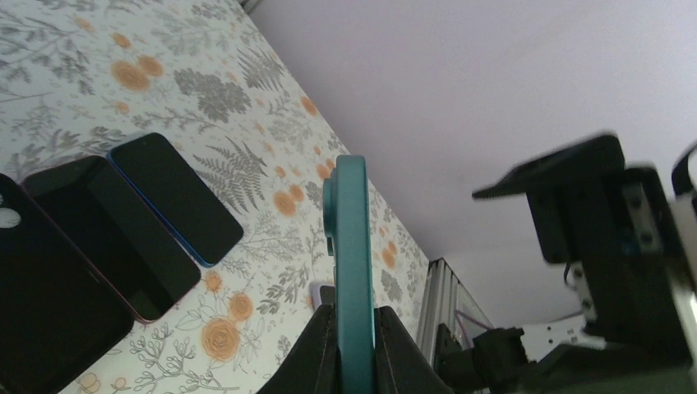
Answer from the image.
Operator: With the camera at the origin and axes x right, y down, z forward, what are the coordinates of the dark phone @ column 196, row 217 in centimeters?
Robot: (-15.8, 2.3, 36.6)
